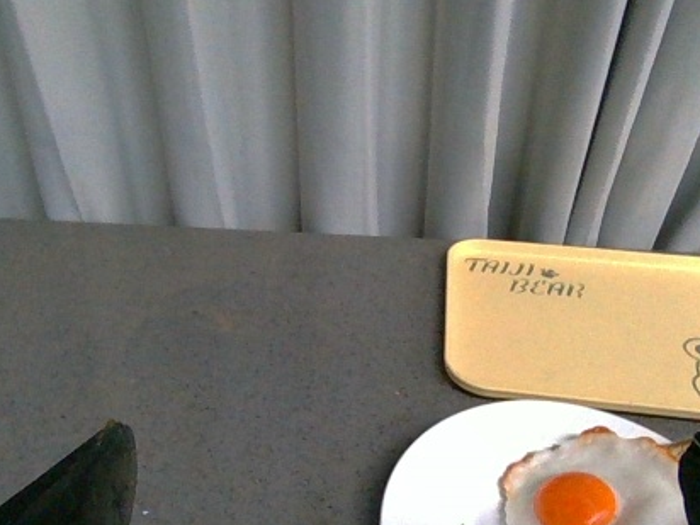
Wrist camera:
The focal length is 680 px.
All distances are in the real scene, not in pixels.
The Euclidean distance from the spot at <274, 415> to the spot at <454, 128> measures 32.2 cm.
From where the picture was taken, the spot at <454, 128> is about 63.3 cm away.
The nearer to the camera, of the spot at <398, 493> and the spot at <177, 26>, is the spot at <398, 493>.
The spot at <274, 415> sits 46.1 cm from the camera.
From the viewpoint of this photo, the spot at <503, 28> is 58.0 cm away.
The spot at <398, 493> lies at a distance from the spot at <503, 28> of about 39.8 cm.
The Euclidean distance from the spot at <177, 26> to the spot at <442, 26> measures 22.9 cm.
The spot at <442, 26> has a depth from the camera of 60.1 cm.
